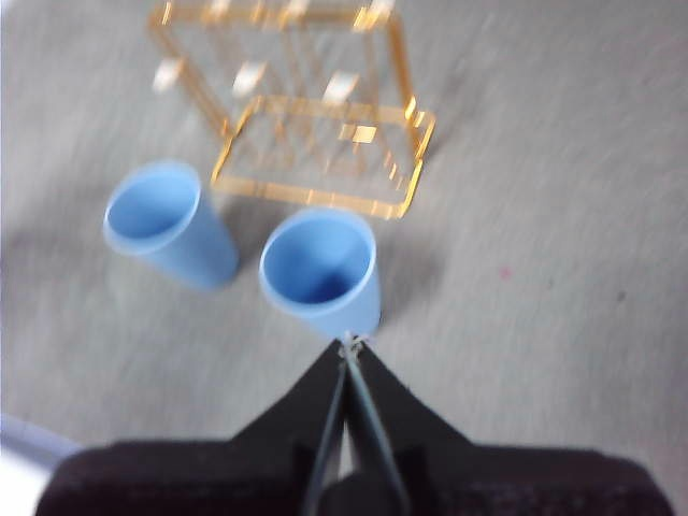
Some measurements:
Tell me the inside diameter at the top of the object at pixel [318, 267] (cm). 8.0 centimetres.
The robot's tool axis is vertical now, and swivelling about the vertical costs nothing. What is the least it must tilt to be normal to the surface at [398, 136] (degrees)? 2°.
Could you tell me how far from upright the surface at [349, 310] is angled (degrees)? 7°.
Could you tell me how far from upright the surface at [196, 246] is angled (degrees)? 6°.
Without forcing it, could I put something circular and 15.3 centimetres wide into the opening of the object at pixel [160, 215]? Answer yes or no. No.
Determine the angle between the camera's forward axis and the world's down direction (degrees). 31°.
